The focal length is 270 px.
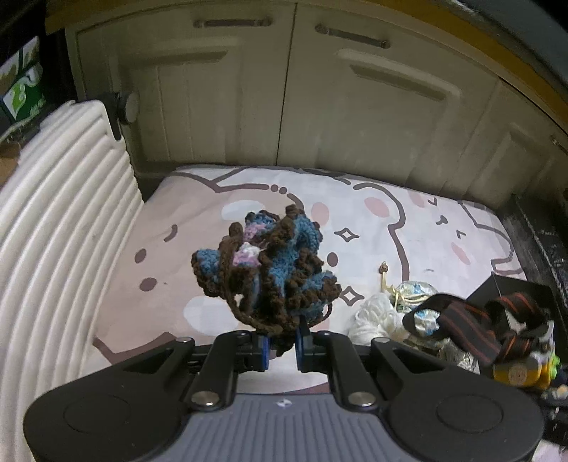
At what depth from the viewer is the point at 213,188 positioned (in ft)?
1.33

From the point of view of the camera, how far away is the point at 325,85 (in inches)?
13.06

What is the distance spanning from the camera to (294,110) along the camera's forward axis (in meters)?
0.37

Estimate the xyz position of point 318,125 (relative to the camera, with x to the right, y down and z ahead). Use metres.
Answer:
(0.057, -0.216, 0.392)

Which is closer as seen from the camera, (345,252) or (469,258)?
(345,252)

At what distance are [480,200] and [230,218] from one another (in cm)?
55.3

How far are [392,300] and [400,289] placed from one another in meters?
0.02

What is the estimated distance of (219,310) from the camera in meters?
0.29

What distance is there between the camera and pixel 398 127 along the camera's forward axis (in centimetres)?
37.8

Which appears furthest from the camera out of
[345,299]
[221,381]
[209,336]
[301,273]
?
[345,299]

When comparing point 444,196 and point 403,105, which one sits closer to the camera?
point 403,105

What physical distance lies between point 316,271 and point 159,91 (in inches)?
15.67

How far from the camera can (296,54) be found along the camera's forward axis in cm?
29.1

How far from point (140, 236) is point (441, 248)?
0.47 m

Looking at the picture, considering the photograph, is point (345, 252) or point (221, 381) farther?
point (345, 252)

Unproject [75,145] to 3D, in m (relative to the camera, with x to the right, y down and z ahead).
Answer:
(-0.219, -0.119, 0.196)

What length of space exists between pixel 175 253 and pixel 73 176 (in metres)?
0.17

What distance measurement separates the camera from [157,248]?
0.33 m

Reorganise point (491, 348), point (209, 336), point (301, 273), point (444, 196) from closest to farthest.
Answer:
1. point (301, 273)
2. point (491, 348)
3. point (209, 336)
4. point (444, 196)

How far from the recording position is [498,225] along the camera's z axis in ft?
1.51

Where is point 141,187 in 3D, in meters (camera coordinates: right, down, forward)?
(-0.270, -0.136, 0.441)

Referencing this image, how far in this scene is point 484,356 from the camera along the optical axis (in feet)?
0.54

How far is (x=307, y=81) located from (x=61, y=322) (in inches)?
17.56
